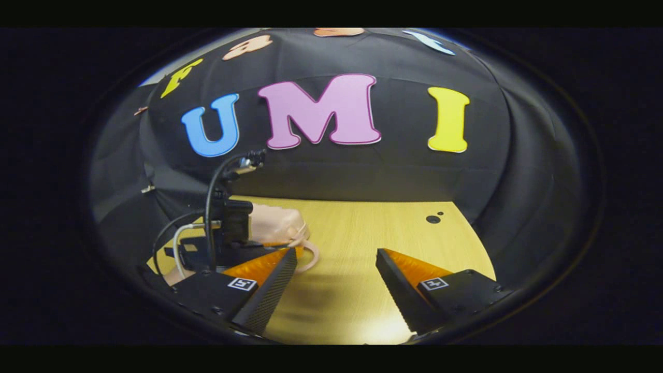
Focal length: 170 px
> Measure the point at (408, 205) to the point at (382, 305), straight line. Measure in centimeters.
46 cm
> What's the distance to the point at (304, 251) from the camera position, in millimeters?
450 mm
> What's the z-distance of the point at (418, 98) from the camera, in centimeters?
39 cm
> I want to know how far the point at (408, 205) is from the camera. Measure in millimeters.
621 mm
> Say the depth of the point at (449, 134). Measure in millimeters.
432 mm
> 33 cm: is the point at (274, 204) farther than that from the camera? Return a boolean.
true
